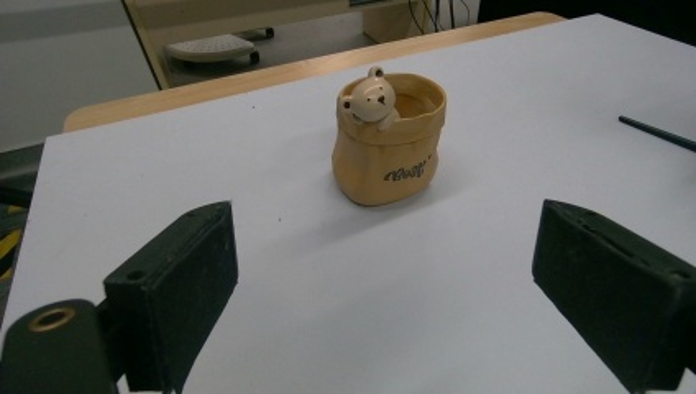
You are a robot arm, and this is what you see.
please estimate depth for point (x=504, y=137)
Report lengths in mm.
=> 347mm
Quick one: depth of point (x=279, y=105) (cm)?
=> 39.5cm
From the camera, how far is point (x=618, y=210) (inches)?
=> 10.8in
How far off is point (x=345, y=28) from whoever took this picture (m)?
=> 2.175m
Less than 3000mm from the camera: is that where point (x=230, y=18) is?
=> yes
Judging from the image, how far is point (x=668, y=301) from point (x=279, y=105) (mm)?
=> 378mm
